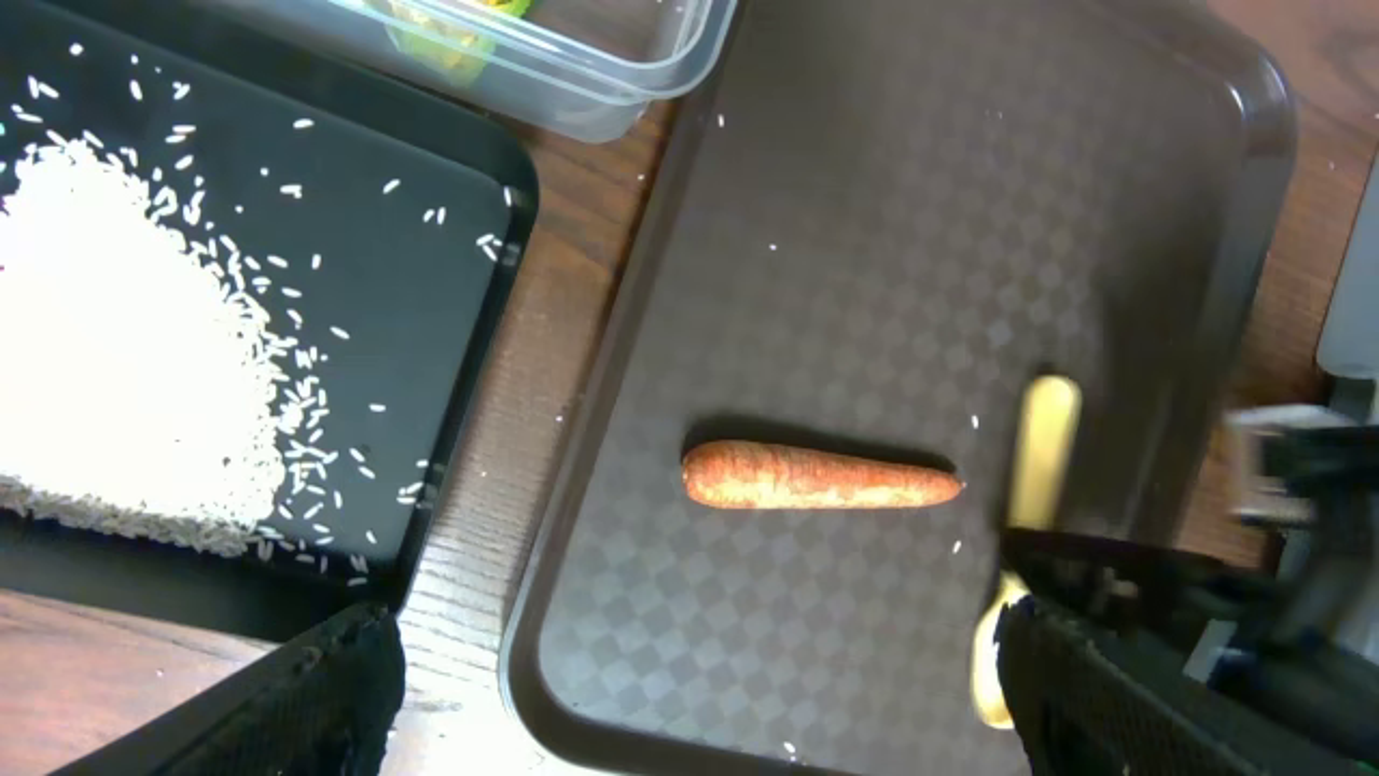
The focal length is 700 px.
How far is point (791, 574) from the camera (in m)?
0.313
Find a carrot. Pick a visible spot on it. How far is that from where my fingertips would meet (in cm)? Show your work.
Where the fingertips would meet: at (687, 636), depth ≈ 9.5 cm
Carrot: at (744, 475), depth ≈ 28.2 cm
Ahead = object depth − fingertip depth = 28.2 − 9.5 = 18.7 cm
Right of the fingertips ≈ 2.1 cm
Down from the fingertips ≈ 0.1 cm
Straight-line distance = √(ahead² + right² + down²) = √(18.7² + 2.1² + 0.1²) = 18.8 cm
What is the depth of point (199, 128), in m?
0.247
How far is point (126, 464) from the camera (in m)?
0.248
